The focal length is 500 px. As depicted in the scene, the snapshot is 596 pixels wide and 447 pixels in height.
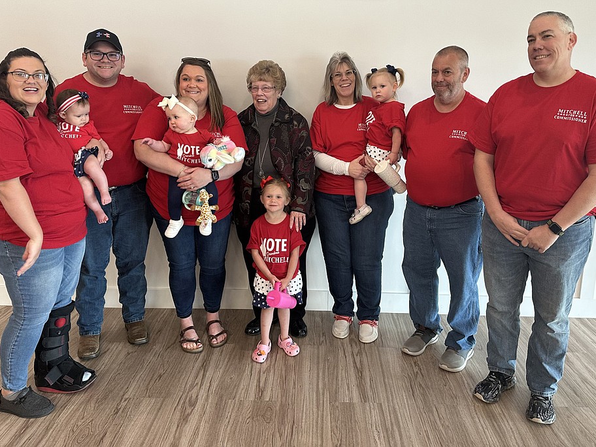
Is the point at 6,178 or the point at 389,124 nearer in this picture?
the point at 6,178

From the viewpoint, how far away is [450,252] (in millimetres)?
2490

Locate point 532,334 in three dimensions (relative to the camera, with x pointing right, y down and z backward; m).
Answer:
(1.05, 0.50, -2.23)

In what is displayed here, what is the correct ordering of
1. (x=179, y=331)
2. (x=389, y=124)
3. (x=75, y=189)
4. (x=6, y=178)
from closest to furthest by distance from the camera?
(x=6, y=178) < (x=75, y=189) < (x=389, y=124) < (x=179, y=331)

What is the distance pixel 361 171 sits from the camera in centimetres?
261

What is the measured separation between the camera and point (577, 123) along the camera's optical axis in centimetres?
186

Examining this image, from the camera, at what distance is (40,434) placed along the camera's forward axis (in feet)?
6.87

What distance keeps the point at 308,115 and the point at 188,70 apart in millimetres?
820

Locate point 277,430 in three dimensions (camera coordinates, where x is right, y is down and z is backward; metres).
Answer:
(-0.09, 0.87, -2.12)

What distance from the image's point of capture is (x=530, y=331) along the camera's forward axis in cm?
304

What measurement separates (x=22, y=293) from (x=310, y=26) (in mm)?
2046

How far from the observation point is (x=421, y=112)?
247cm

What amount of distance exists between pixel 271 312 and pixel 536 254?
1.34m

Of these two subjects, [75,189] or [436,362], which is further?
[436,362]

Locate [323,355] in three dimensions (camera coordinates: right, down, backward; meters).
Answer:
(0.14, 0.71, -2.73)

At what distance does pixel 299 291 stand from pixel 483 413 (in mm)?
1058

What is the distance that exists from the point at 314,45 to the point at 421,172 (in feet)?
3.49

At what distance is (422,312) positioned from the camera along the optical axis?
2.78 metres

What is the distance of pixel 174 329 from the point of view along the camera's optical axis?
3037 mm

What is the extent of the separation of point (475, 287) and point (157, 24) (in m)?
2.31

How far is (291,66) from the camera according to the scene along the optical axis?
9.72ft

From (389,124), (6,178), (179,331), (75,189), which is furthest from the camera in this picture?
(179,331)

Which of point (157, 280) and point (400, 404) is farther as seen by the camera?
point (157, 280)
